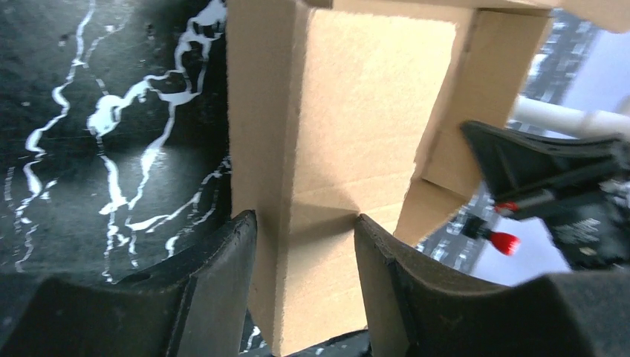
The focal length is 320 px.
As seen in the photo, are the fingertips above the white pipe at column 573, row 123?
No.
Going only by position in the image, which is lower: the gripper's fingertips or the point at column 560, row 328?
The point at column 560, row 328.
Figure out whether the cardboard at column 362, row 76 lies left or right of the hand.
Right.
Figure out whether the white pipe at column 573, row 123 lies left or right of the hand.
Right.
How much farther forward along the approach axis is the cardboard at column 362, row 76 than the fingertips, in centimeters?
1.4 cm.
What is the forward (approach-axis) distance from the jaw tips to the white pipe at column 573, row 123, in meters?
0.155 m.
